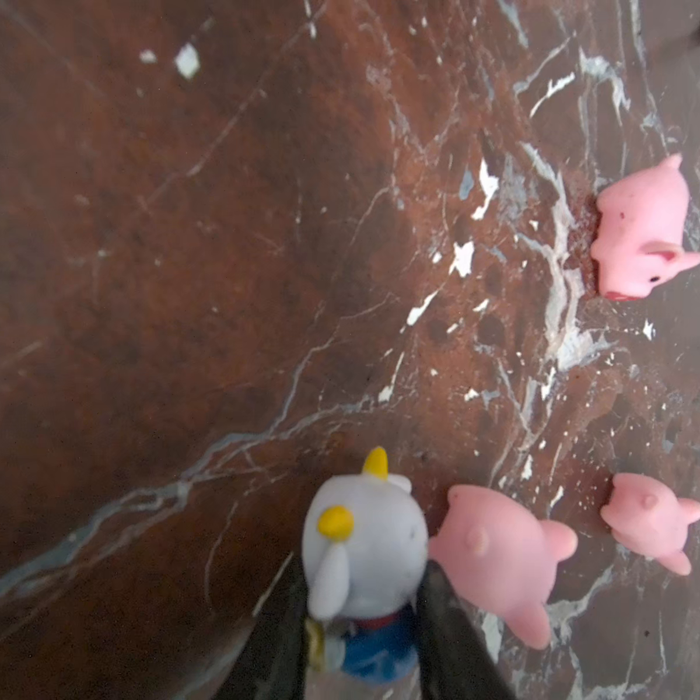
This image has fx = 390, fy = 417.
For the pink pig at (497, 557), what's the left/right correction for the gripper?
Right by 3.8 centimeters.

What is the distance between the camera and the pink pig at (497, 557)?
10.6 centimeters.

